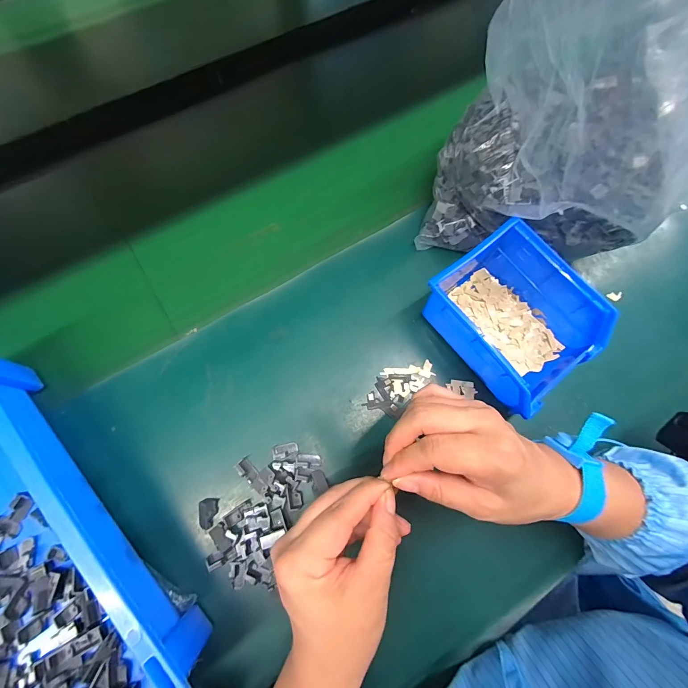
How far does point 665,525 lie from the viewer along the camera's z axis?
22.5 cm

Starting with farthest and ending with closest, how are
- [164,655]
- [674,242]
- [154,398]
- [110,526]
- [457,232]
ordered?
[674,242] → [457,232] → [154,398] → [110,526] → [164,655]

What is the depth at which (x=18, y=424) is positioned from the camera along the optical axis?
0.787 ft

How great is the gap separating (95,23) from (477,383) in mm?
1233

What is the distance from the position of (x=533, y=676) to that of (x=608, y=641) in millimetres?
54

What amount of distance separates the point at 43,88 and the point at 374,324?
119.9cm

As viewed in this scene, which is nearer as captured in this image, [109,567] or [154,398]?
[109,567]

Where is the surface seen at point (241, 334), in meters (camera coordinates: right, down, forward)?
(-0.100, -0.009, 0.324)

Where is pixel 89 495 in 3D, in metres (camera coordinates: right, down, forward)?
(-0.201, 0.119, 0.263)

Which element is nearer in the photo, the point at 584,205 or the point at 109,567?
the point at 109,567

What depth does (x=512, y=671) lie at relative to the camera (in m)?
0.222

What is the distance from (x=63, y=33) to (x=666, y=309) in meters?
1.359

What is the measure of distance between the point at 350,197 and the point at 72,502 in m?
0.376

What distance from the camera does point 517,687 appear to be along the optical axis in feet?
0.695

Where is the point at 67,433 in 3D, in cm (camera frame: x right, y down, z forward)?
(-24.3, 7.9, 29.2)

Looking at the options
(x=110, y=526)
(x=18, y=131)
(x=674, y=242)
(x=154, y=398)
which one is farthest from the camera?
(x=18, y=131)

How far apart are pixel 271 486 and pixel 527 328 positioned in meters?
0.283

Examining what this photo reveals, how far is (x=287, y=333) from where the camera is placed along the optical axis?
12.92 inches

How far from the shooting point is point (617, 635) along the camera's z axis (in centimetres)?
21.7

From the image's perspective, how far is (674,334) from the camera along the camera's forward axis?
1.151 feet

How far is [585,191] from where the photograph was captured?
278 millimetres

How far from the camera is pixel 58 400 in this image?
305mm
